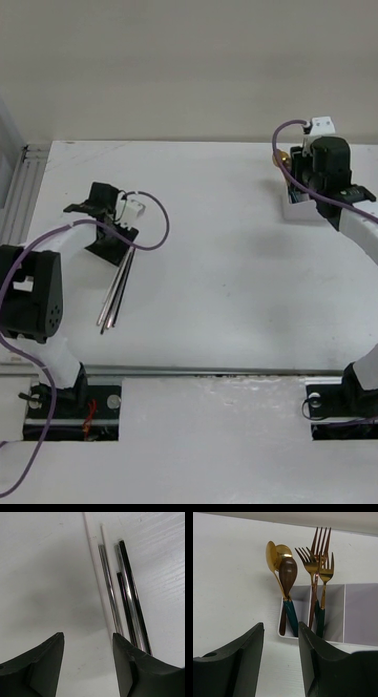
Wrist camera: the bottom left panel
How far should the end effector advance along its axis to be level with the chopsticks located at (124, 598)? Around 1 inch.
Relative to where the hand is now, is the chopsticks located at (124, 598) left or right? Right.
